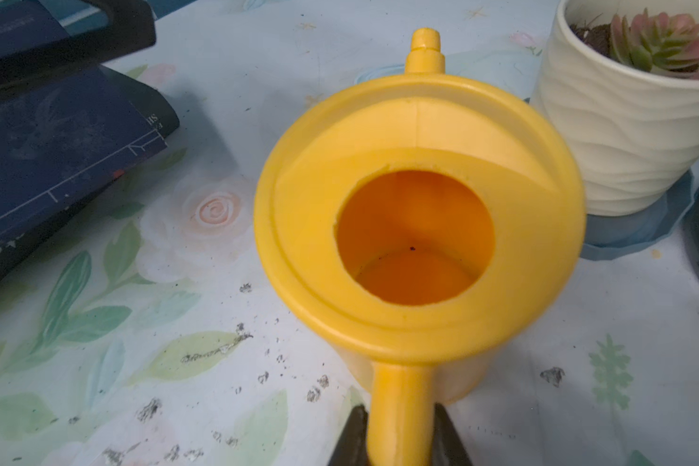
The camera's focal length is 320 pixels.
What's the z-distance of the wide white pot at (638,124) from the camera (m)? 0.155 m.
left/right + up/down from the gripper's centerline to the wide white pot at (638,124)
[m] Right: 0.120 m and up: 0.064 m.
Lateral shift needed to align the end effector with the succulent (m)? Right: 0.141 m.
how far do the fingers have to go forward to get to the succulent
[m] 0.131 m.
